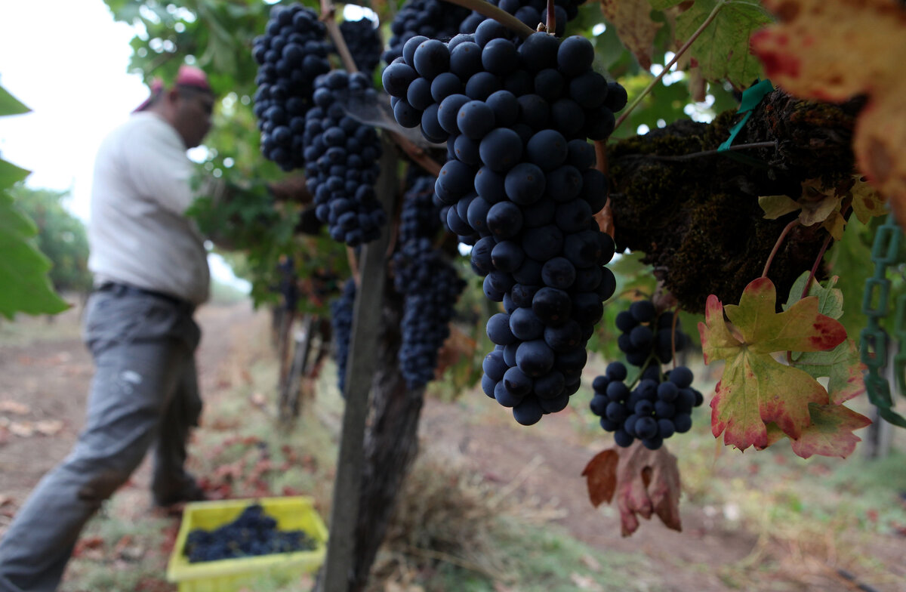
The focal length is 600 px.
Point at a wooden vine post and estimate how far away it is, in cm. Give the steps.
Position in the image: (357, 392)
Opposite edges: (331, 591), (386, 141)
Size in the image = √((386 − 331)² + (591 − 141)²) = 453 px
Physical size ≈ 67.6 cm
Distance from the camera = focal length × physical size ÷ size in the image = 600 × 67.6 ÷ 453 = 89.5 cm
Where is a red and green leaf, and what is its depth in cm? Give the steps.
Position in the image: (773, 383)
Opposite edges: (740, 299), (818, 453)
Size in the image = √((818 − 740)² + (453 − 299)²) = 173 px
Physical size ≈ 11.3 cm
Distance from the camera = focal length × physical size ÷ size in the image = 600 × 11.3 ÷ 173 = 39.2 cm
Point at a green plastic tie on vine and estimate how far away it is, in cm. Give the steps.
Position in the image: (747, 109)
Opposite edges: (734, 159), (759, 81)
Size in the image = √((759 − 734)² + (159 − 81)²) = 82 px
Physical size ≈ 5.8 cm
Distance from the camera = focal length × physical size ÷ size in the image = 600 × 5.8 ÷ 82 = 42.4 cm
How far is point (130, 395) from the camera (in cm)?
131.3
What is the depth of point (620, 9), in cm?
57.3
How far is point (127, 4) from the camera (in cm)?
129.6
